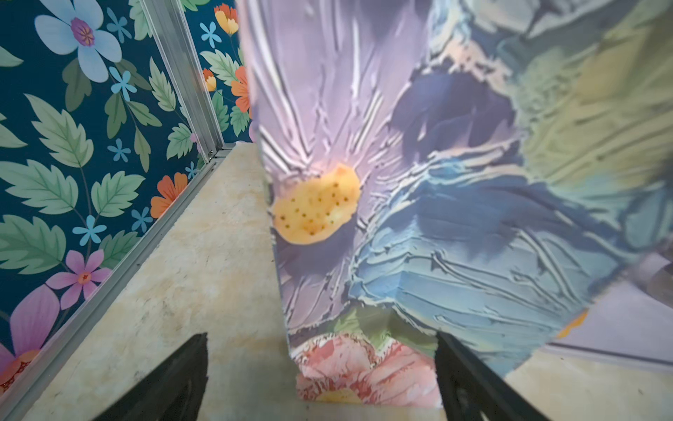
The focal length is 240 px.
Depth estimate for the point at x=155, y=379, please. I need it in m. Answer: 0.070
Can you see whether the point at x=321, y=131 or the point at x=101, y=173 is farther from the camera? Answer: point at x=101, y=173
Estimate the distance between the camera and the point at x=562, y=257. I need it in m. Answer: 0.073
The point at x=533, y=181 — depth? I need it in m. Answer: 0.066
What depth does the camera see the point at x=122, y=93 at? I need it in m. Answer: 0.310
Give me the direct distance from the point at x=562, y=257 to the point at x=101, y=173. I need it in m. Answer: 0.415
